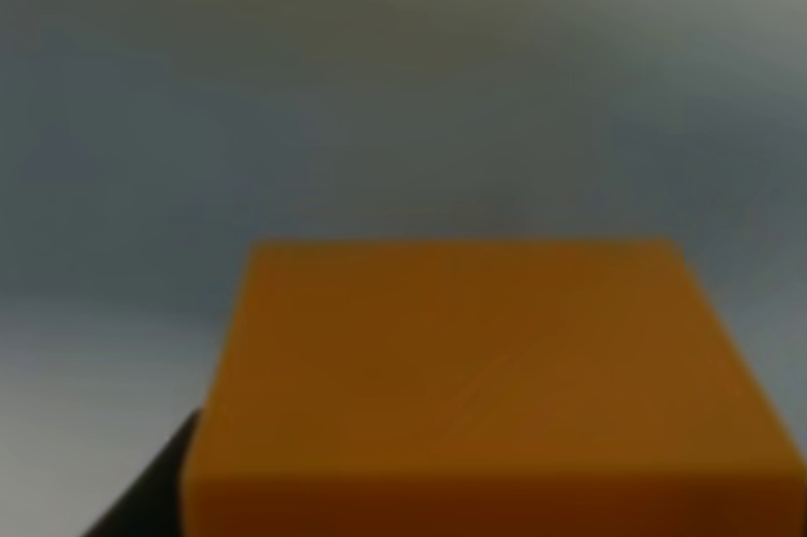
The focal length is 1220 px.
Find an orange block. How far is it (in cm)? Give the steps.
Location: (500, 437)
Edges: (196, 437), (787, 437)
Size in the image = 787 - 196 = 591 px
Real size ≈ 4.4 cm
Depth = focal length × real size / size in the image = 1220 × 4.4 / 591 = 9.1 cm
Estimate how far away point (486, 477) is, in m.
0.09
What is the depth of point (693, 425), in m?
0.09
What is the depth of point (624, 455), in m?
0.09
